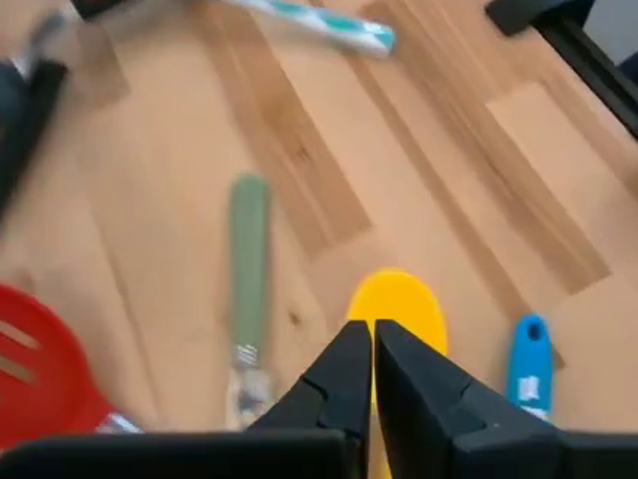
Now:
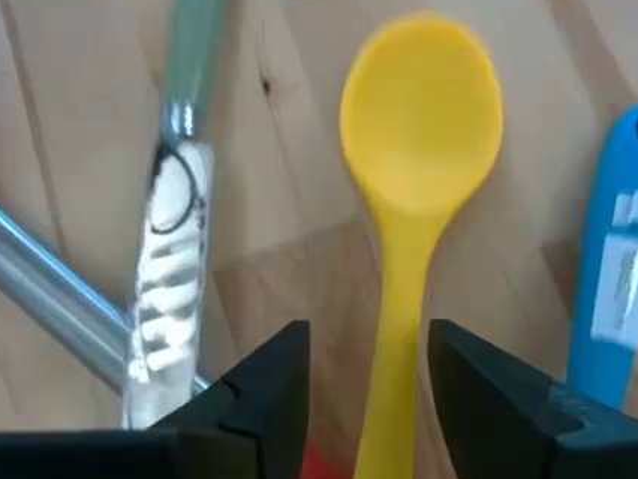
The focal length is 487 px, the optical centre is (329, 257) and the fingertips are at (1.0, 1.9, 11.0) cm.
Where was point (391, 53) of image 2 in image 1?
[374, 291]
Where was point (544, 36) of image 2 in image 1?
[467, 273]
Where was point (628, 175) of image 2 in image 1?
[525, 364]
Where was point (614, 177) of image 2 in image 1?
[518, 365]
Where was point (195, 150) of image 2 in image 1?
[258, 375]
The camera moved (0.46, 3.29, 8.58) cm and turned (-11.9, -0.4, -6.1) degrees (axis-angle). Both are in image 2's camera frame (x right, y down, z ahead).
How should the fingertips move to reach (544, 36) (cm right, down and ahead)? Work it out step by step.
In image 1: (467, 273)
Lens distortion: small
Corrected for the turn = (467, 273) rotated by (11.9, 0.4, 6.1) degrees = (475, 186)
Parallax in y = 186 − 36 = 150 px
Pixels from centre = 186 − 257 = -71 px
Depth = (focal length × move down − pixels from centre × move ahead) / parallax = (487 × 3.29 − (-71) × 8.58) / 150 = (1602.23 − (-609.18)) / 150 = 2211.41 / 150 = 14.7 cm
Right of the camera ≈ 6.6 cm
Down from the camera ≈ -6.8 cm
Offset = (right, down, depth) − fingertips = (6.6, -6.8, 14.7) − (1.0, 1.9, 11.0) = (5.6, -8.7, 3.7) cm
Would closing now pinch that exact spot? no
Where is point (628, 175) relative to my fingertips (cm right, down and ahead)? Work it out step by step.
In image 1: (525, 364)
Lens distortion: small
Corrected for the turn = (525, 364) rotated by (11.9, 0.4, 6.1) degrees = (517, 281)
Parallax in x = 517 − 628 = -111 px
Pixels from centre = 517 − 329 = 188 px
Depth = (focal length × move right − pixels from centre × move ahead) / parallax = (487 × 0.46 − 188 × 8.58) / (-111) = (224.02 − 1613.04) / (-111) = -1389.02 / (-111) = 12.5 cm
Right of the camera = (x − centre x) × depth / focal length = (628 − 329) × 12.5 / 487 = 7.7 cm
Down from the camera = (y − centre y) × depth / focal length = (175 − 257) × 12.5 / 487 = -2.1 cm
Offset = (right, down, depth) − fingertips = (7.7, -2.1, 12.5) − (1.0, 1.9, 11.0) = (6.7, -4.0, 1.5) cm
Would closing now pinch that exact spot? no
